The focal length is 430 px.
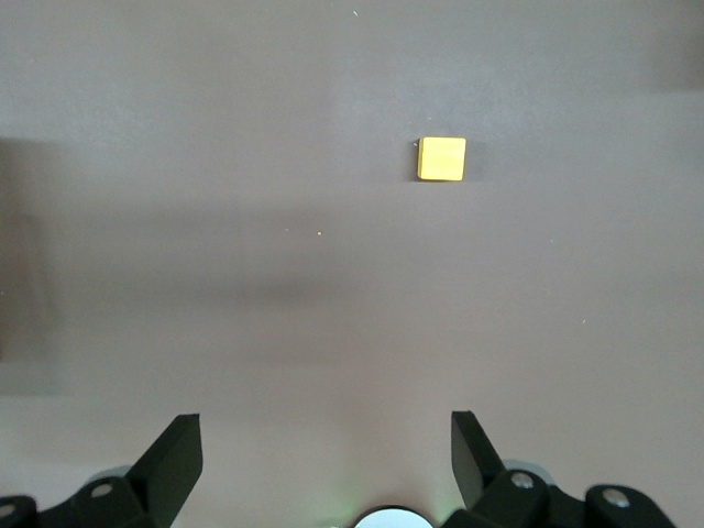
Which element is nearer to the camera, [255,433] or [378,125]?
[378,125]

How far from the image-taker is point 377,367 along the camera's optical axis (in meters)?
0.635

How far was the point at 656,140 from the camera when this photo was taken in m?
0.533

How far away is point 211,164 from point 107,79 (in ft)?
0.550

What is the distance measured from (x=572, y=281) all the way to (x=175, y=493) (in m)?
0.582

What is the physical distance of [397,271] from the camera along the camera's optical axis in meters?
0.595

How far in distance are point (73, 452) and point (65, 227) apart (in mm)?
387

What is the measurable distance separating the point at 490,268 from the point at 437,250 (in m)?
0.078

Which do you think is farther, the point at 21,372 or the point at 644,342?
the point at 21,372

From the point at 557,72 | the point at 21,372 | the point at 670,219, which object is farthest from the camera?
the point at 21,372

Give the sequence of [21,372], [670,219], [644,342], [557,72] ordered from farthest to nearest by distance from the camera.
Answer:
[21,372] → [644,342] → [670,219] → [557,72]

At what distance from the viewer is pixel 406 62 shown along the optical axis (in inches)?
20.63

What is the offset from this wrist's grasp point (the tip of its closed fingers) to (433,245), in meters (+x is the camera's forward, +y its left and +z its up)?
(0.420, -0.119, 0.087)

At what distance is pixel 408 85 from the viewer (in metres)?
0.531

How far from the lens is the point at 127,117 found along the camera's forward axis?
55.6cm

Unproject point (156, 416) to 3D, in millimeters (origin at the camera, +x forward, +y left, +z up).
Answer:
(677, 317, -241)

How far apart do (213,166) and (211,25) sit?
17.1cm

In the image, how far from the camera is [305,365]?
2.100 ft

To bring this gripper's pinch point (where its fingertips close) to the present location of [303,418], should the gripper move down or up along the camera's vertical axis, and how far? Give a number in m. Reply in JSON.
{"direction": "down", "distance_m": 0.179}

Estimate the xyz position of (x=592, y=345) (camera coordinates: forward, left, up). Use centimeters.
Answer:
(61.0, -34.3, -11.6)

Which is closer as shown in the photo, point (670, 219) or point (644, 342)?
point (670, 219)

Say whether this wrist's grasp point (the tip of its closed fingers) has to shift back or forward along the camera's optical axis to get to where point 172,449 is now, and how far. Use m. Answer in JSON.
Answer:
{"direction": "back", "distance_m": 0.038}

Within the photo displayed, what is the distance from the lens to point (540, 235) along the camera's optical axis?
57.2 centimetres

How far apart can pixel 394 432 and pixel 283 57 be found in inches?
22.02

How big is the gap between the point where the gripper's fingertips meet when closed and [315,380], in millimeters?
497

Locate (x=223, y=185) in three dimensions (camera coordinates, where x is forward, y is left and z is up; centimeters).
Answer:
(57.4, 17.7, 10.9)

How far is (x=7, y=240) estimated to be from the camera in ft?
2.001
